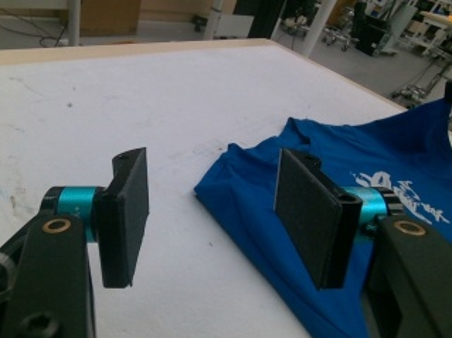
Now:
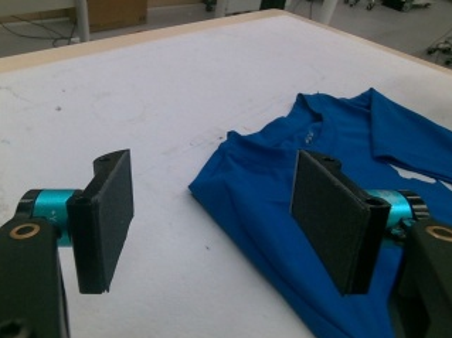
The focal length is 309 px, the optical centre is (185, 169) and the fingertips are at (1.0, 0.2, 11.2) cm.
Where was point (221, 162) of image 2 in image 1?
[222, 170]
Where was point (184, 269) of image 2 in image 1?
[190, 261]
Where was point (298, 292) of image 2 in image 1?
[290, 285]
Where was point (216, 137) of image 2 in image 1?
[216, 148]
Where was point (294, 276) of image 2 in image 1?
[287, 271]
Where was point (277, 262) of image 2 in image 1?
[273, 259]
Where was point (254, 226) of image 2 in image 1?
[254, 227]
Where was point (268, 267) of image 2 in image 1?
[264, 264]
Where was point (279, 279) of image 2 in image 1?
[274, 274]
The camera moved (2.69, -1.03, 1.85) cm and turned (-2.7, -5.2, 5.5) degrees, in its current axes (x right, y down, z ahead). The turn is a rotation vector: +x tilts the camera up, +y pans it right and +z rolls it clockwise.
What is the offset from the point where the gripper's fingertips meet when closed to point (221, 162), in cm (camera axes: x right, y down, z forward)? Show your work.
In image 1: (222, 170)
Lens distortion: small
With the camera's turn undone = (222, 170) rotated by (2.7, 5.2, -5.5) degrees = (250, 150)
Parallax in x = 250 - 221 = 29 px
Pixels from centre = 250 - 185 = 65 px
Depth = (focal length * move right - pixels from centre * move ahead) / parallax = (309 * 2.69 - 65 * 1.85) / 29 = (831.21 - 120.25) / 29 = 710.96 / 29 = 24.5 cm
Right of the camera = (x - centre x) * depth / focal length = (221 - 185) * 24.5 / 309 = 2.9 cm
Down from the camera = (y - centre y) * depth / focal length = (162 - 169) * 24.5 / 309 = -0.6 cm
Offset = (right, down, depth) - fingertips = (2.9, -0.6, 24.5) - (1.0, 0.2, 11.2) = (1.9, -0.8, 13.3) cm
Between the fingers? no
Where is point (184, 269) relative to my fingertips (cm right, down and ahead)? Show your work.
In image 1: (190, 261)
Lens distortion: small
With the camera's turn undone = (190, 261) rotated by (2.7, 5.2, -5.5) degrees = (226, 244)
Parallax in x = 226 - 184 = 42 px
Pixels from centre = 226 - 185 = 41 px
Depth = (focal length * move right - pixels from centre * move ahead) / parallax = (309 * 2.69 - 41 * 1.85) / 42 = (831.21 - 75.85) / 42 = 755.36 / 42 = 18.0 cm
Right of the camera = (x - centre x) * depth / focal length = (184 - 185) * 18.0 / 309 = -0.1 cm
Down from the camera = (y - centre y) * depth / focal length = (269 - 169) * 18.0 / 309 = 5.8 cm
Offset = (right, down, depth) - fingertips = (-0.1, 5.8, 18.0) - (1.0, 0.2, 11.2) = (-1.1, 5.6, 6.8) cm
Between the fingers? no
